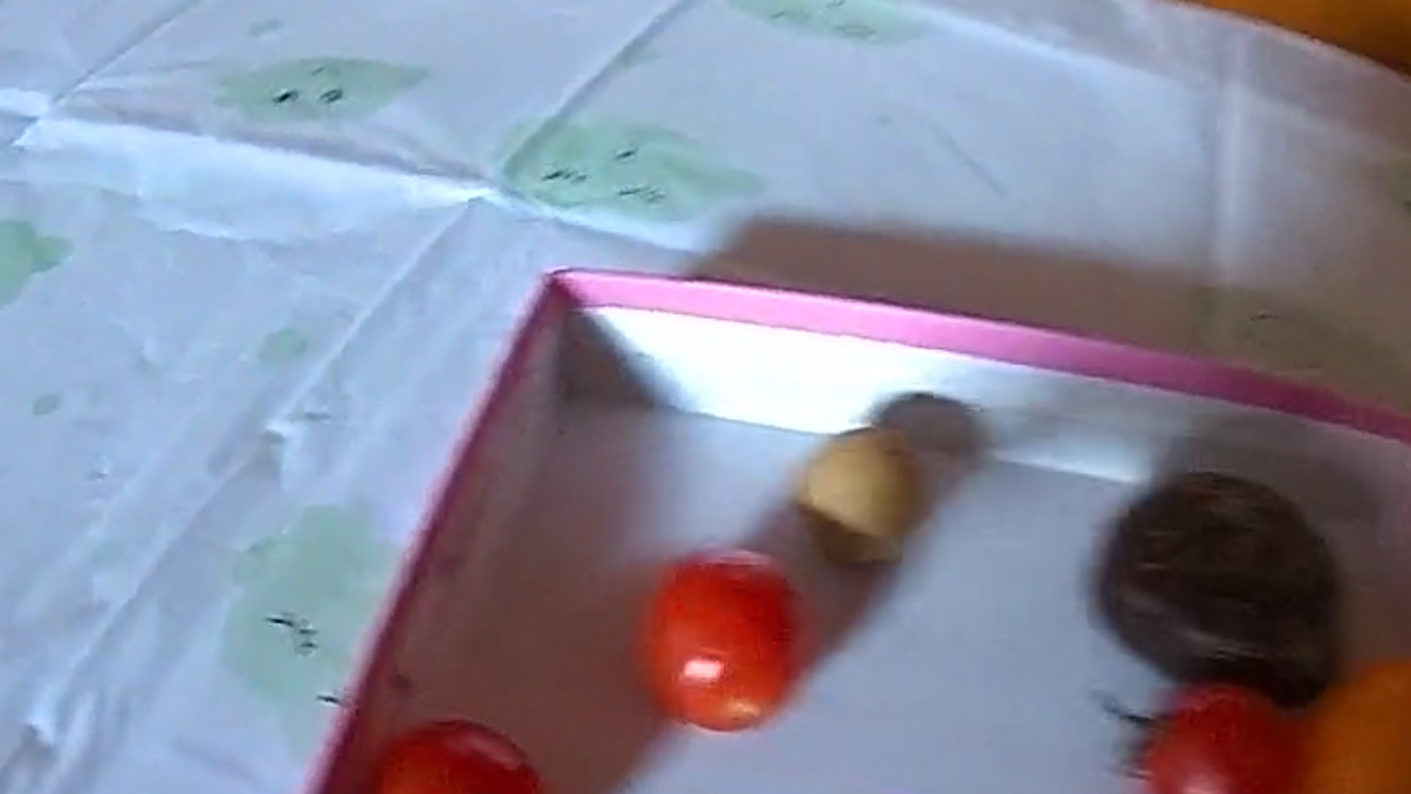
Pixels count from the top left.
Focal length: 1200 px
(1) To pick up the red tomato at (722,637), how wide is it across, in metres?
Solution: 0.024 metres
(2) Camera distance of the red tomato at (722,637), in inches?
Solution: 7.1 inches
